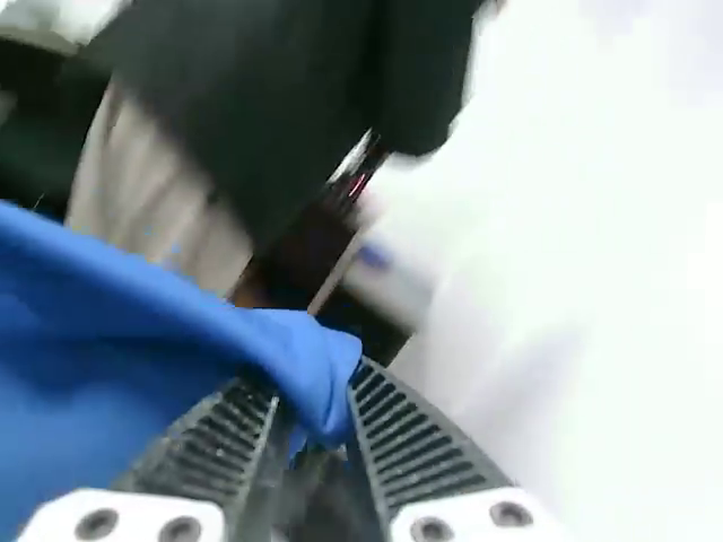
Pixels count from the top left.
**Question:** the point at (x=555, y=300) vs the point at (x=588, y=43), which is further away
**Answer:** point at (x=588, y=43)

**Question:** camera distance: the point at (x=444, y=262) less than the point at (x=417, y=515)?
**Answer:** nope

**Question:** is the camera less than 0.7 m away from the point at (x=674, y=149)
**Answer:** nope

